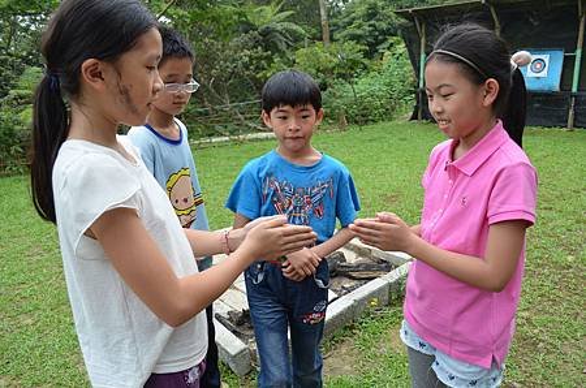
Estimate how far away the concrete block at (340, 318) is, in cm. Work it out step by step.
Endpoints: (347, 294), (325, 336)
Actual size: about 31.3 cm
Size in the image = sqrt((347 - 325)^2 + (336 - 294)^2) = 47 px
Focal length: about 470 px
Distance from the camera = focal length * actual size / size in the image = 470 * 31.3 / 47 = 313.0 cm
